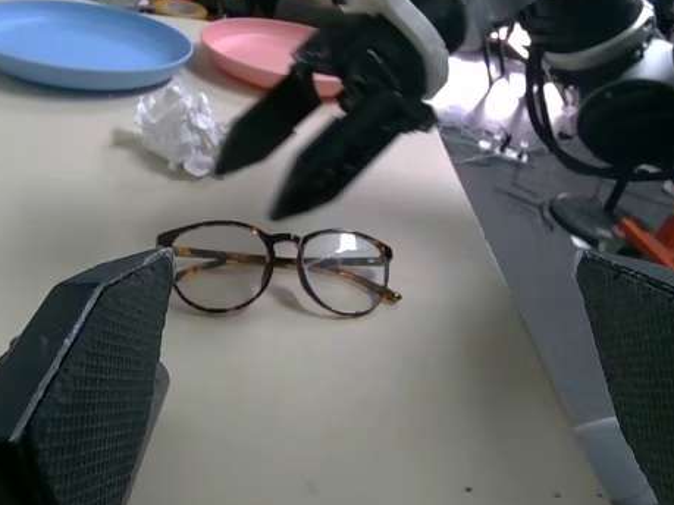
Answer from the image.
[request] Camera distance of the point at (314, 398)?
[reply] 248 millimetres
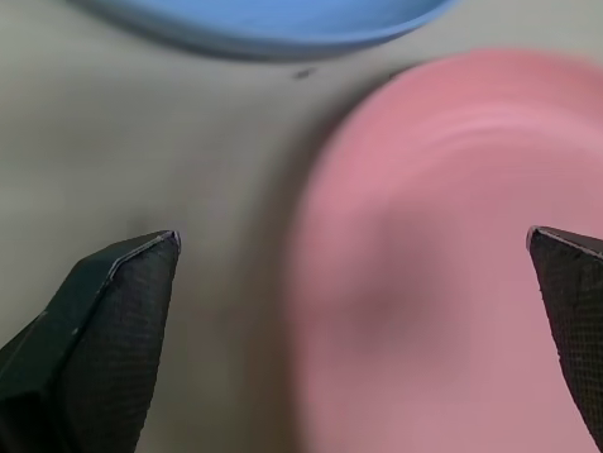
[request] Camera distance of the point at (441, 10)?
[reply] 180 millimetres
